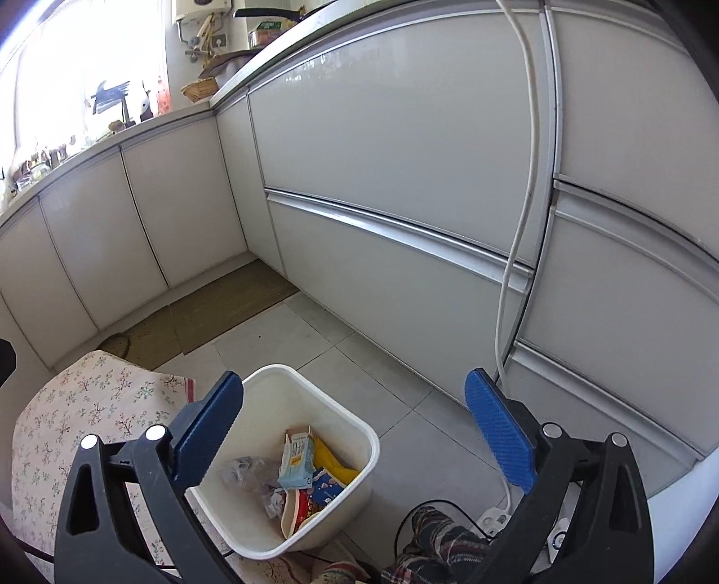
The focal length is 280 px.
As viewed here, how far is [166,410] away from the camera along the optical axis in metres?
0.343

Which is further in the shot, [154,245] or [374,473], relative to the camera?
[154,245]

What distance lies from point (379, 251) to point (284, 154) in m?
0.337

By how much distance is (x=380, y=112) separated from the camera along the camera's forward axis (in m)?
0.323

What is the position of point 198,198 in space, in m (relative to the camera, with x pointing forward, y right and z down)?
(0.931, -0.620, -0.391)

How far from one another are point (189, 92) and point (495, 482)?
158.7 centimetres

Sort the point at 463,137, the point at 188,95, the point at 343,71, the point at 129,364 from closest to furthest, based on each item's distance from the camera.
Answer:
the point at 463,137 → the point at 343,71 → the point at 129,364 → the point at 188,95

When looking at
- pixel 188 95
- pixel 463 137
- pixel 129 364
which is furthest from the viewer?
pixel 188 95

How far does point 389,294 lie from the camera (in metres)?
0.512

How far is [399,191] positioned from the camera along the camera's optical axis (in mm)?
375

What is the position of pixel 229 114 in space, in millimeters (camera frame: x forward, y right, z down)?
(712, -416, -610)

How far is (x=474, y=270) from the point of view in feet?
1.092

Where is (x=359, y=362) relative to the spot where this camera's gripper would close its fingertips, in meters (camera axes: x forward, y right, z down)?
(0.588, 0.014, 0.137)

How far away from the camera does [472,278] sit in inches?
13.58

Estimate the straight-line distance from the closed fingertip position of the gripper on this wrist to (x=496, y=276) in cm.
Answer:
25.9

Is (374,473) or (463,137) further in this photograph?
(374,473)

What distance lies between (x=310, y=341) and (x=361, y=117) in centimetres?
61.5

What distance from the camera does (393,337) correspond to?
56.7cm

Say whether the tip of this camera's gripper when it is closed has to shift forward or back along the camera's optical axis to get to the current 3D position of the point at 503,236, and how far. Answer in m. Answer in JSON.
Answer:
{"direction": "forward", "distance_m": 0.151}

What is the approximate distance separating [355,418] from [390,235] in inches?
10.87

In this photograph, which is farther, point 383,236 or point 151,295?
point 151,295

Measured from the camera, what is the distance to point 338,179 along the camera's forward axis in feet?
1.532

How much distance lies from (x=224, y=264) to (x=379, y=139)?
1.008 metres

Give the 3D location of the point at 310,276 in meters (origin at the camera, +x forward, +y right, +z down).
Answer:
(0.757, -0.119, -0.056)

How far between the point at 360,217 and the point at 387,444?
1.499 feet

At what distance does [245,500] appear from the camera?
34.9 cm

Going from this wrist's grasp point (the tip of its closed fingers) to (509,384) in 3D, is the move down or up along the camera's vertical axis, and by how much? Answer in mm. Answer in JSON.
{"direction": "down", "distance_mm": 99}
